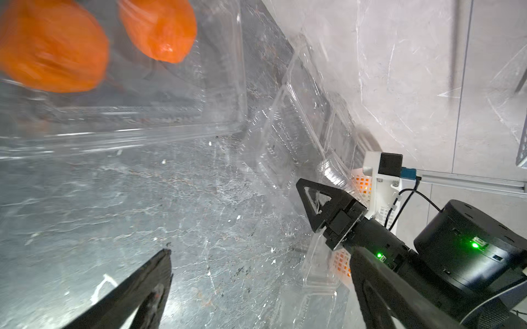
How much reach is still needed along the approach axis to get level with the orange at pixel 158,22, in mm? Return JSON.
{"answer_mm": 114}
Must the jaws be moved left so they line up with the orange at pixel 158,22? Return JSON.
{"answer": true}
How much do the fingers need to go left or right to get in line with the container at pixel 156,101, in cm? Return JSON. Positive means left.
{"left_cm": 10.9}
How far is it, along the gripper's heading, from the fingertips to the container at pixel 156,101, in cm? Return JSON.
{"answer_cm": 13.2}
